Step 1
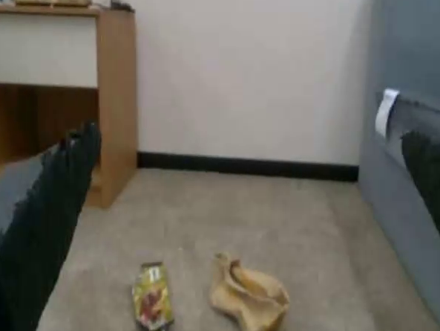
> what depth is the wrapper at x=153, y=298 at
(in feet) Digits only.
2.4
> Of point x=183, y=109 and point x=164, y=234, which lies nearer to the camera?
point x=164, y=234
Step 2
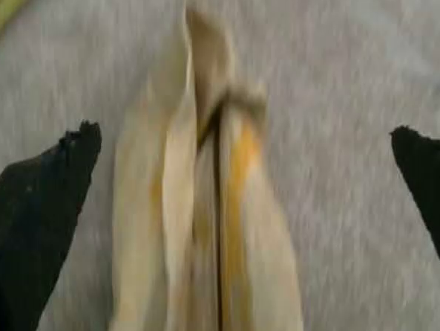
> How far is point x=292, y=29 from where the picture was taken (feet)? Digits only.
1.0
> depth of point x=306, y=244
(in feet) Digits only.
0.8
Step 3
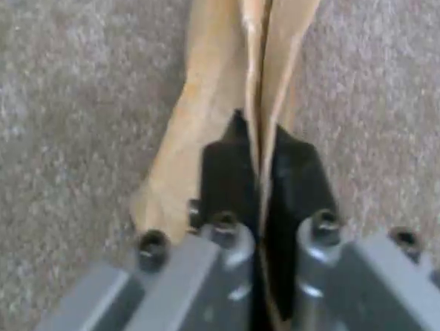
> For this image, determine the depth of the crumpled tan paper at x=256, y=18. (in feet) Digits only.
0.4
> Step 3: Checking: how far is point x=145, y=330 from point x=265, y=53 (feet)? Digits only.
0.3
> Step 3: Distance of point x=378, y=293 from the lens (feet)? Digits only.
0.2
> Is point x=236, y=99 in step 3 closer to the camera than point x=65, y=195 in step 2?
no
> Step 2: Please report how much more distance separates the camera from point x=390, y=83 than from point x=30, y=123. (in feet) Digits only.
0.4
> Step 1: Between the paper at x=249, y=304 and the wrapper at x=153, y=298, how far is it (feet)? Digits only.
0.6
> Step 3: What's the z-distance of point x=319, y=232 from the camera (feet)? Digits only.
0.3
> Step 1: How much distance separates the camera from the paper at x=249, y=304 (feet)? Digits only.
2.3
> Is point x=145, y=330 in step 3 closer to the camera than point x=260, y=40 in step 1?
yes
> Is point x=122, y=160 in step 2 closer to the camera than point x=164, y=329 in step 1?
yes
